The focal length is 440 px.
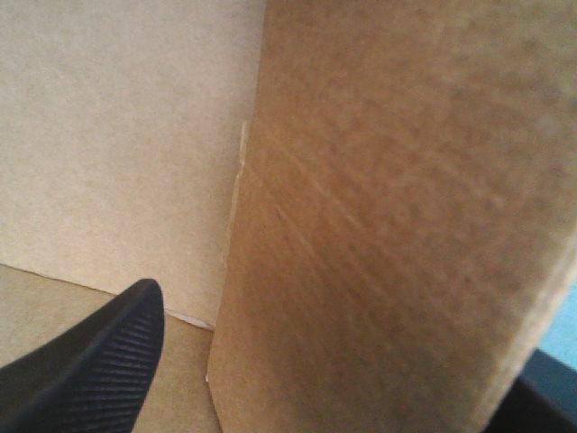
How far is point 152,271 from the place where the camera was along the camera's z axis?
212 mm

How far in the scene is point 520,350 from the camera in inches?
2.93

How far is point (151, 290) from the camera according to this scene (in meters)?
0.111

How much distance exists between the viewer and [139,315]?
0.104 meters

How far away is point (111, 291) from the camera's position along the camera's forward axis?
0.714 feet

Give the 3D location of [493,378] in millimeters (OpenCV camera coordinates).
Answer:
(36, 32, 78)

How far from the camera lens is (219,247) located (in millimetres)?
205

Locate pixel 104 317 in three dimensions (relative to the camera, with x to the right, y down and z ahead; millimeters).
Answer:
(-39, 26, 95)

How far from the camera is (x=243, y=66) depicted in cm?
19.2

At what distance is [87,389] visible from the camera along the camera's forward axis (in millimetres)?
80

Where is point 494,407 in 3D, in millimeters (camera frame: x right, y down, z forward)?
(37, 38, 81)

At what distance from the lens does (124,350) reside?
0.317ft
